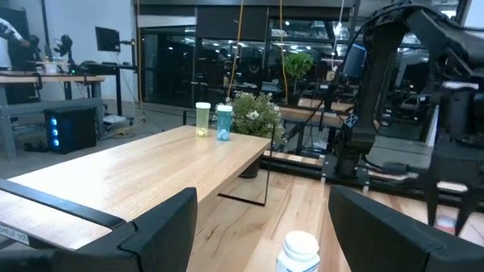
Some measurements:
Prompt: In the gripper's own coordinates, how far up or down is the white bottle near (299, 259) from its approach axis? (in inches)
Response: down: 6.7 in

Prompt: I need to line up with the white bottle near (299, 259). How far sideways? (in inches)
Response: right: 2.4 in

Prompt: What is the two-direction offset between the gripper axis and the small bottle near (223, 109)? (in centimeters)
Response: left: 3.8 cm, down: 3.7 cm

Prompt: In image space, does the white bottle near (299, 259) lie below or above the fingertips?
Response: below

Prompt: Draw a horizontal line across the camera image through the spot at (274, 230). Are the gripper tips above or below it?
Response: above

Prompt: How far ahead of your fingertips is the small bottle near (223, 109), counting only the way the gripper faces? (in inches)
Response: 15.0 in

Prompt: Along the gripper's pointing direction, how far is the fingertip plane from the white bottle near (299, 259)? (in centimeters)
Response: 15.5 cm

